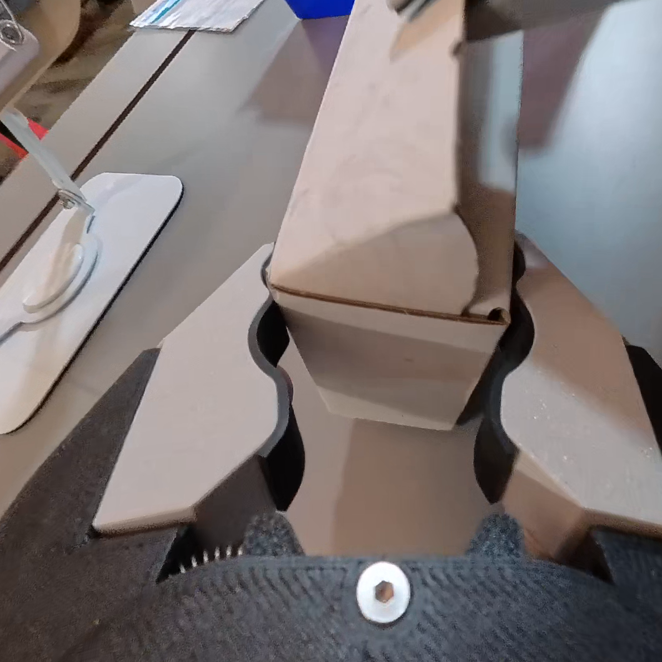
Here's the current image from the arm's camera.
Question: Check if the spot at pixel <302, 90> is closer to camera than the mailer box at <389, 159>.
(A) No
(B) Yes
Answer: (A) No

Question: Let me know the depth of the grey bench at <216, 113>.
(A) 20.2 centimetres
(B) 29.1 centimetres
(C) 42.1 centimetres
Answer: (C) 42.1 centimetres

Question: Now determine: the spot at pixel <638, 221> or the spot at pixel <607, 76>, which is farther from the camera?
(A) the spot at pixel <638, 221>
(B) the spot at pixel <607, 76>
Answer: (B) the spot at pixel <607, 76>

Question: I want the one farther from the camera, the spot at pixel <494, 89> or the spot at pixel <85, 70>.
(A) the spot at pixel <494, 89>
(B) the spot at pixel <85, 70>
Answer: (B) the spot at pixel <85, 70>

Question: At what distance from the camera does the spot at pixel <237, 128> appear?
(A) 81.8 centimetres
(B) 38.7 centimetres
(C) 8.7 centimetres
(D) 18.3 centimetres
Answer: (B) 38.7 centimetres

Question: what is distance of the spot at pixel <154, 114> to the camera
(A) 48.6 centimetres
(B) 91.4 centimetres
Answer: (A) 48.6 centimetres

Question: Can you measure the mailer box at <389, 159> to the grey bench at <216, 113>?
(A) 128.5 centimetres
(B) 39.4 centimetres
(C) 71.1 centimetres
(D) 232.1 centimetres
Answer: (B) 39.4 centimetres

